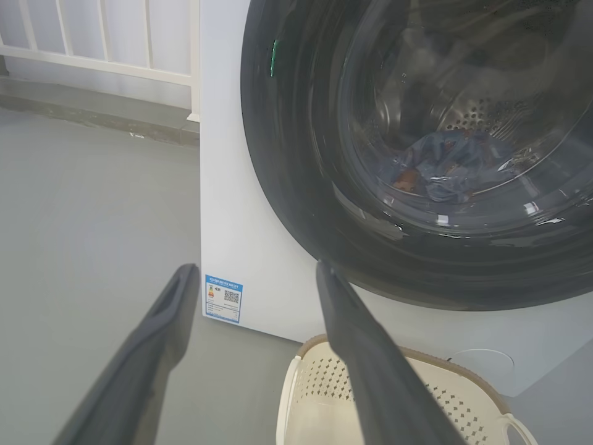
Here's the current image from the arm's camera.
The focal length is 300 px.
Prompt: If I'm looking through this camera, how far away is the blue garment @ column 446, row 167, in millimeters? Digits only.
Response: 450

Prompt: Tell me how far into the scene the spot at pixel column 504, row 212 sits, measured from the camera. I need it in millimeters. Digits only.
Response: 382

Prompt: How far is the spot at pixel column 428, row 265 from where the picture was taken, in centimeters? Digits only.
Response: 37.3

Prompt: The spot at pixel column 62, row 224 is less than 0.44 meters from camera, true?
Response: No

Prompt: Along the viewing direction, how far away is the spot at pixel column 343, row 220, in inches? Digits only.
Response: 14.5

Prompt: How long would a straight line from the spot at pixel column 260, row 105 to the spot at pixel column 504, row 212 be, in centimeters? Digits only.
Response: 31.6

